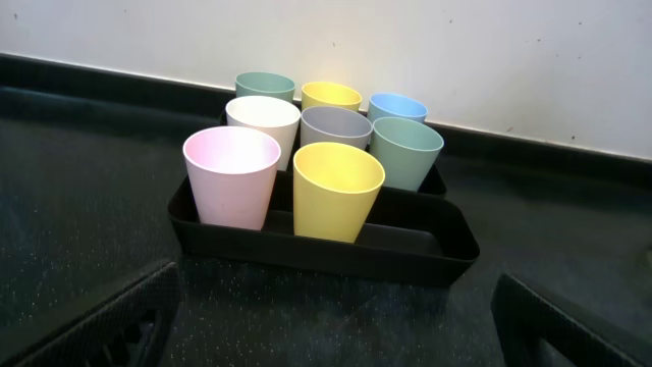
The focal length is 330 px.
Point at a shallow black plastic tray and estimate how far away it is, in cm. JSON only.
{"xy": [424, 229], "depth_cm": 36.0}
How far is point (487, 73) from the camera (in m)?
0.49
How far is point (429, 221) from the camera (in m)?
0.35
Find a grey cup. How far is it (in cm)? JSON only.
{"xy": [331, 123], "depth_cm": 39.3}
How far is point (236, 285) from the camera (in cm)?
27.0
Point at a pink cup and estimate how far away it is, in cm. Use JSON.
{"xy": [231, 153], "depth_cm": 31.3}
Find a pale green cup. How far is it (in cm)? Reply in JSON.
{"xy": [401, 134], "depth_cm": 40.3}
